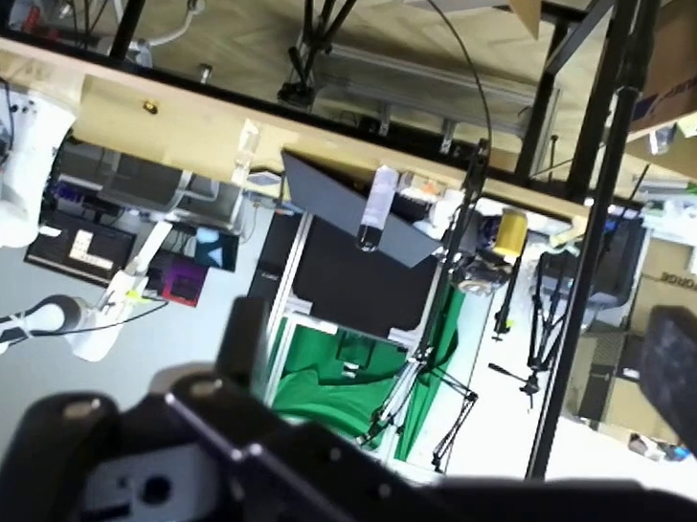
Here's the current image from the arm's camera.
more distant of pixel column 533, row 193 / pixel column 644, row 252: pixel column 644, row 252
pixel column 98, row 44 distance to camera: 2.38 m
pixel column 345, row 295 camera range: 2.65 m
